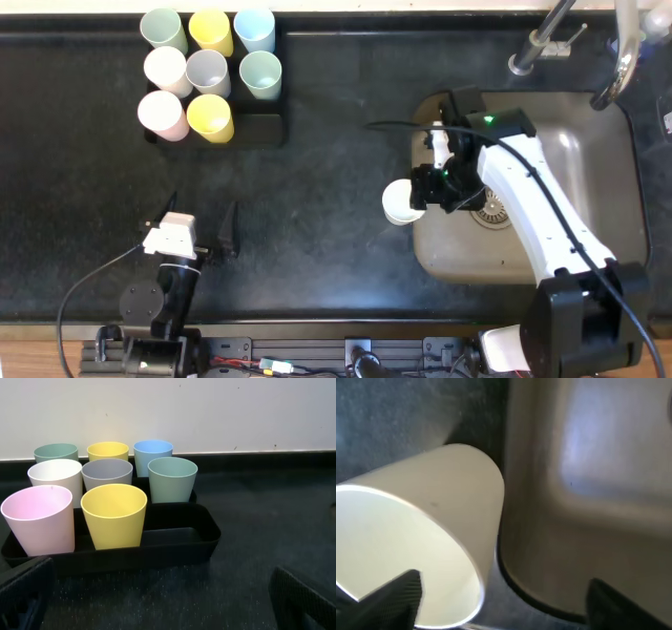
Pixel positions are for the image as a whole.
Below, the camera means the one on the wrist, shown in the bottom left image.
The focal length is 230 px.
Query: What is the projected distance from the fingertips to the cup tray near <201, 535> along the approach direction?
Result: 8.5 inches
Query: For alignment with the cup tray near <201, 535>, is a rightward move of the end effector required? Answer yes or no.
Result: yes
